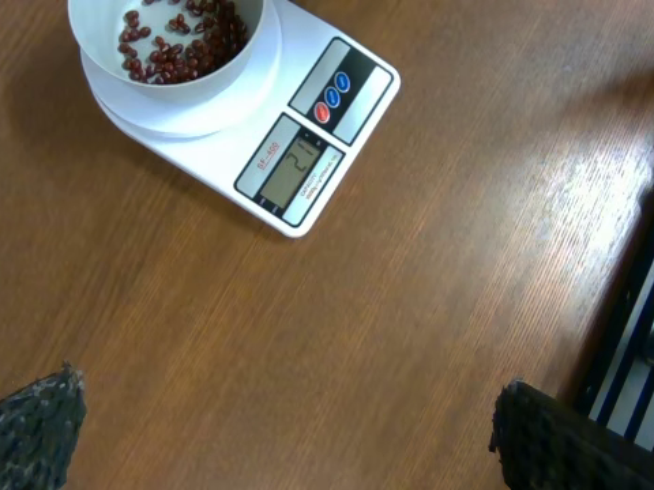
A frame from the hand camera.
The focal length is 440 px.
Could you estimate how far the point at column 143, row 368 is from the camera? Tell me briefly.
Close to 307 millimeters.
Measure how much further back the point at column 132, row 176 is relative to the point at column 173, row 95. Tell me briefly.
Close to 61 millimeters.
Estimate, in the real 3D scene, the distance from the point at column 616, row 253 to the point at column 143, row 368. Answer in a sentence.
I'd say 364 millimeters.
